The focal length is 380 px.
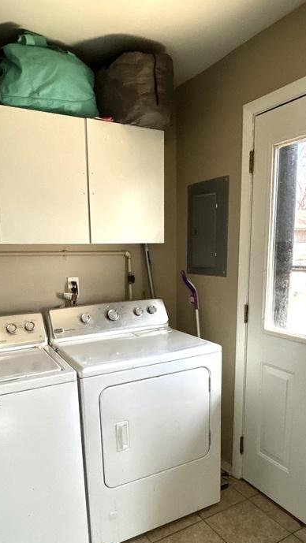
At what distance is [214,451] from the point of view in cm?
188

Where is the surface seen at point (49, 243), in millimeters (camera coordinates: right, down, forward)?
(-502, -126, 1876)

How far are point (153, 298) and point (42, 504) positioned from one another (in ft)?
4.49

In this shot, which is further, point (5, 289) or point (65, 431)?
point (5, 289)

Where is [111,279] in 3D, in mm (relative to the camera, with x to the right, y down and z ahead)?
(-259, 62, 2397)

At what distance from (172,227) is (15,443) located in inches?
66.4

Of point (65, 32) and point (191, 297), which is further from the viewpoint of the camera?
point (191, 297)

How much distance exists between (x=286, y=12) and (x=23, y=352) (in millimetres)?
1915

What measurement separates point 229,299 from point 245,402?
0.59m

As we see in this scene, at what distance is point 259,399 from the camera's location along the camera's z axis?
200cm

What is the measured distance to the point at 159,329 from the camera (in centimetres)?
224

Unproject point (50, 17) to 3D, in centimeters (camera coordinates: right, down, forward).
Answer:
(-44, -107, 181)

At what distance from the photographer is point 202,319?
7.85 feet

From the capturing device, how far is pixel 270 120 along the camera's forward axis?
6.26 feet

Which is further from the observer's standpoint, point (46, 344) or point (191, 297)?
point (191, 297)

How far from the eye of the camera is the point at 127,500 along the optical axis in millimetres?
1639

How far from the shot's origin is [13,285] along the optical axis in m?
2.10

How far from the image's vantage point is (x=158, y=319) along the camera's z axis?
227 cm

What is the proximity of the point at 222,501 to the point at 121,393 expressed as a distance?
0.98 m

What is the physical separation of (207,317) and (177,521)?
3.77ft

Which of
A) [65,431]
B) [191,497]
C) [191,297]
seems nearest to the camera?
[65,431]

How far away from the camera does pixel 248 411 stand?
206 centimetres

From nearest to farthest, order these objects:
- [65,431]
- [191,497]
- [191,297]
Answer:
[65,431] → [191,497] → [191,297]
